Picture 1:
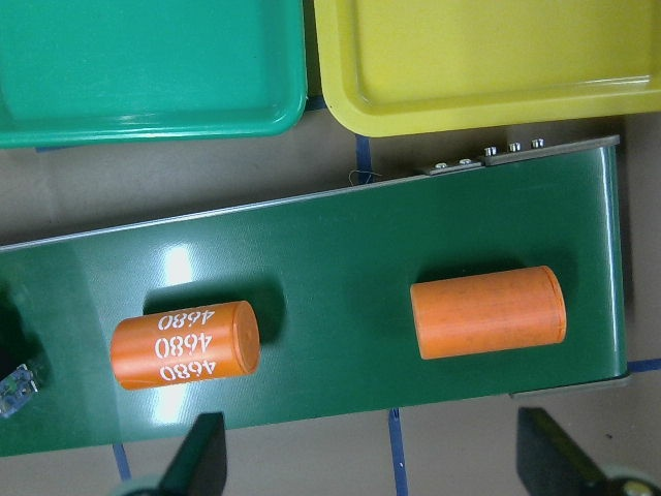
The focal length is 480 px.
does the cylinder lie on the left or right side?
Right.

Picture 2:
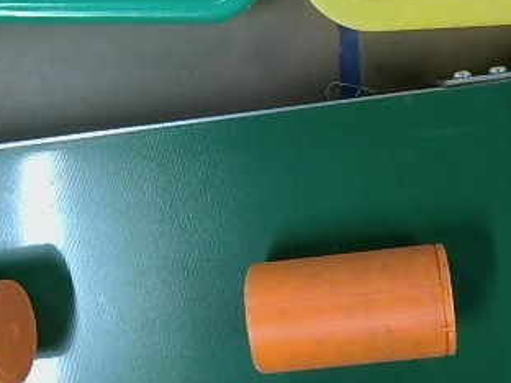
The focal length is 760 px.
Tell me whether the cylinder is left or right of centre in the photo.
Right.

